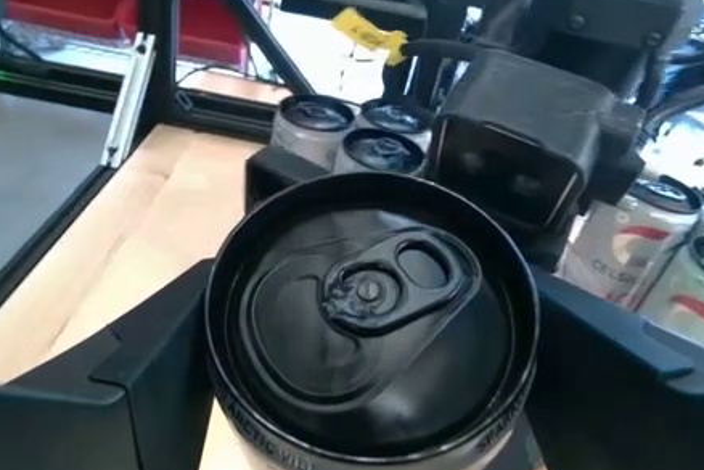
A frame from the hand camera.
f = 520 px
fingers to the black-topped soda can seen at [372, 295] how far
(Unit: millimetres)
25 millimetres
